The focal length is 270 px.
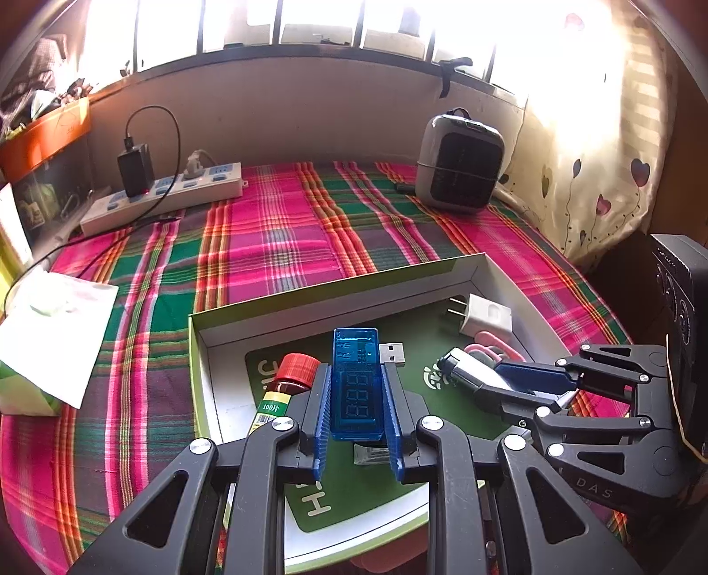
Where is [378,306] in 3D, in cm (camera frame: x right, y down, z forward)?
(1.9, 0.4, 20.8)

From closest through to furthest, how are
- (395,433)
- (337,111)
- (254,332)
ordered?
1. (395,433)
2. (254,332)
3. (337,111)

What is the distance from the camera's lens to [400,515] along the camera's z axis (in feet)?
0.366

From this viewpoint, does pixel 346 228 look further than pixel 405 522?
Yes

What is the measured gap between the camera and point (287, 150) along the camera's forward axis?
436 millimetres

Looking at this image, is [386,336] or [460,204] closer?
[386,336]

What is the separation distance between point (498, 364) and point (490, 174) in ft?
0.905

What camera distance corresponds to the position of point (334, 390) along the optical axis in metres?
0.115

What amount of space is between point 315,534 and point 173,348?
0.152m

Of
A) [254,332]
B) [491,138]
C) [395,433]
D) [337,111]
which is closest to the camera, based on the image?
[395,433]

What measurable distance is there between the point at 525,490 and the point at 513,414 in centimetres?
9.0

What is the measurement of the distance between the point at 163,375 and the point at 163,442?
4.8cm

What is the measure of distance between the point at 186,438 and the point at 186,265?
157 millimetres

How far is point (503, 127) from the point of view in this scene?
17.60 inches

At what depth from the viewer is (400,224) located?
0.307 m

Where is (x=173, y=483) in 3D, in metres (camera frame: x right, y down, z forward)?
(-0.048, 0.049, 0.049)

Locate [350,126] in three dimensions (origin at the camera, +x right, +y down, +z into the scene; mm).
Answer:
(-5, -320, 428)

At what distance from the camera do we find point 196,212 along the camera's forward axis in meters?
0.283

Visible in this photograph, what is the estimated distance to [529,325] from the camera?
0.639ft

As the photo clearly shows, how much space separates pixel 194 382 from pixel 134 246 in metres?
0.229

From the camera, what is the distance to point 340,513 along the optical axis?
110mm

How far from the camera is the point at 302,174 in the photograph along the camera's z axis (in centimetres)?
38.7
